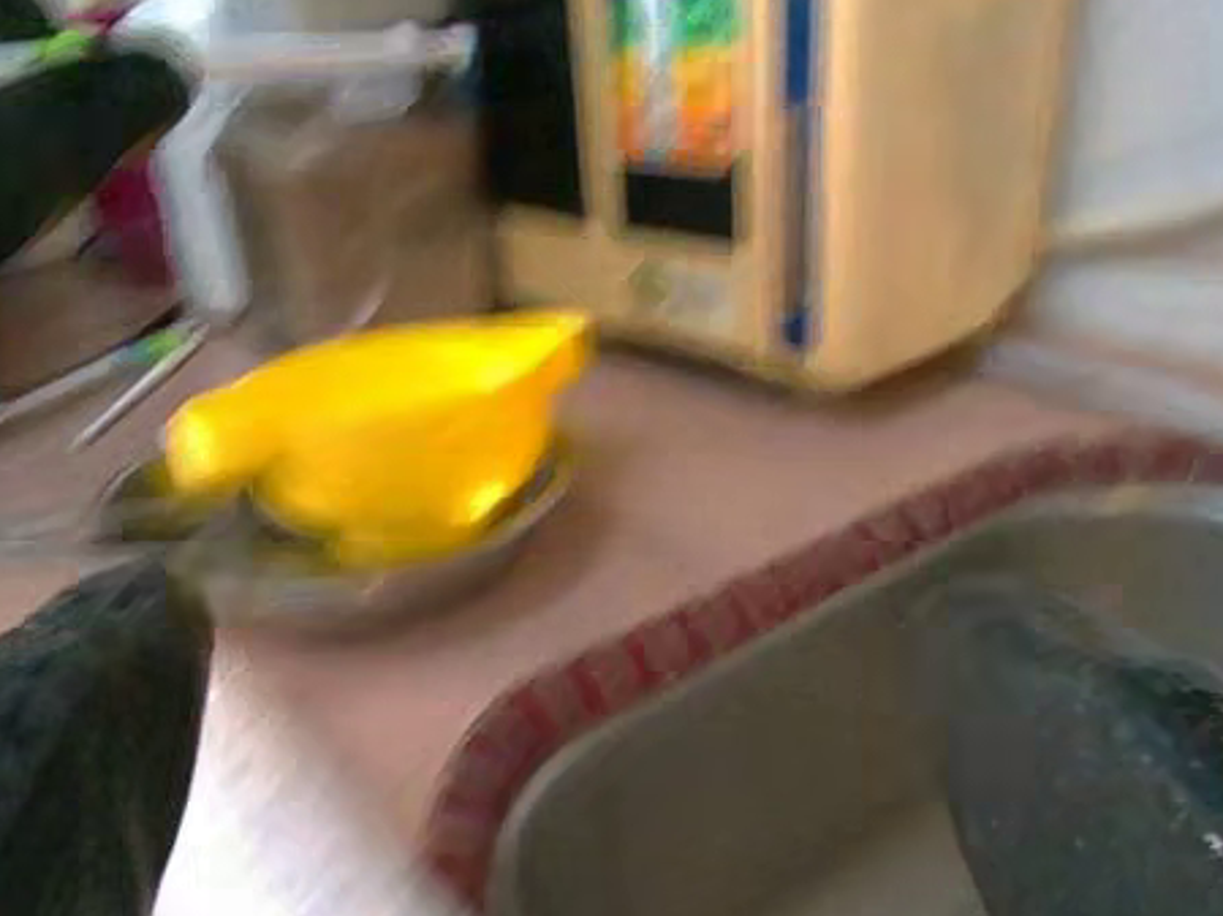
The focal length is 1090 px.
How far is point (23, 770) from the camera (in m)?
0.064
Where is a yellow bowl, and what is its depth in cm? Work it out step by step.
Location: (384, 441)
Edges: (171, 473), (554, 425)
Size in the image = √((554 - 171)² + (473 - 425)²) = 386 px
Real size ≈ 12.2 cm
Depth = focal length × real size / size in the image = 1090 × 12.2 / 386 = 34.5 cm
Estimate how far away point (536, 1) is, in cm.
46.0
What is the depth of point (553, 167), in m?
0.489
